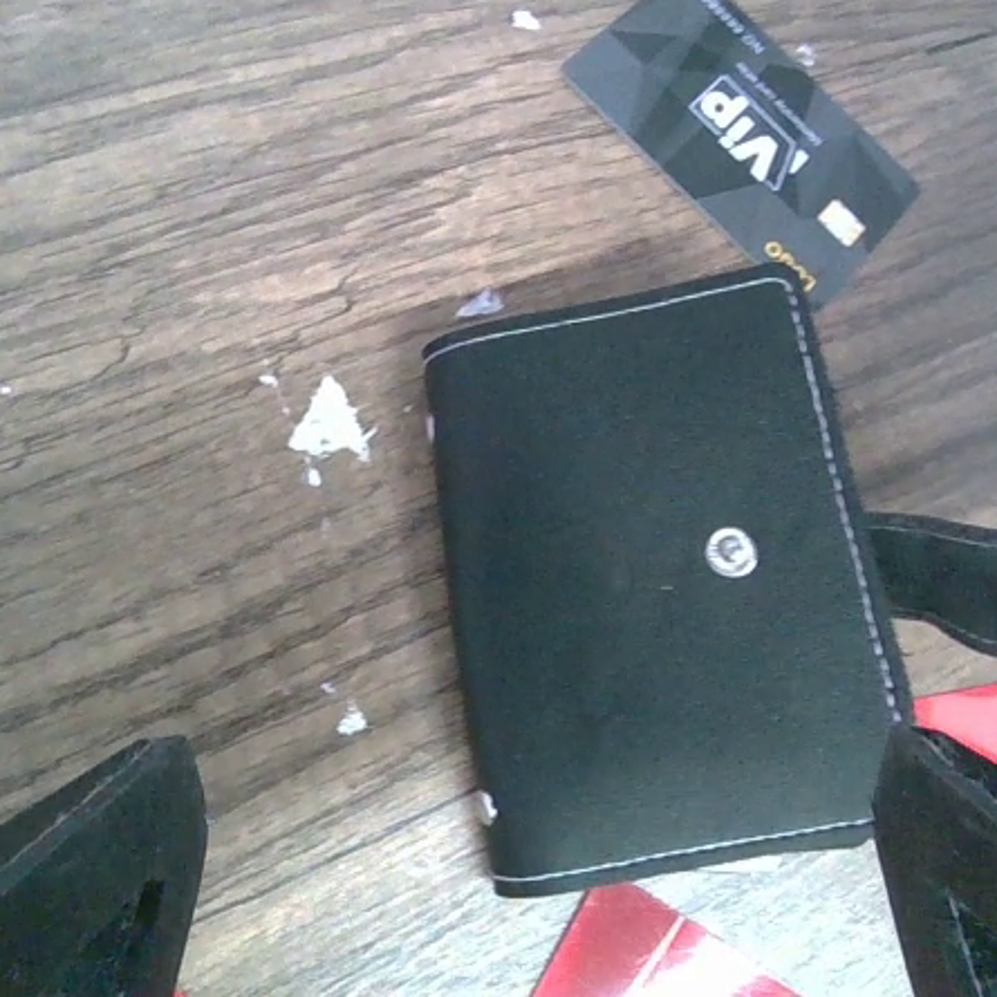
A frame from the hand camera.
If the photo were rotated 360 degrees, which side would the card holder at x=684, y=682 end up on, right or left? right
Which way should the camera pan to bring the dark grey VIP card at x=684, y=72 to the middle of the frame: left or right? right
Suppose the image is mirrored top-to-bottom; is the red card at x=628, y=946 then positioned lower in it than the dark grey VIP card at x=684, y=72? no
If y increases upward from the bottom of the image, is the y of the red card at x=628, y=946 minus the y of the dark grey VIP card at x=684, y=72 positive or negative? negative
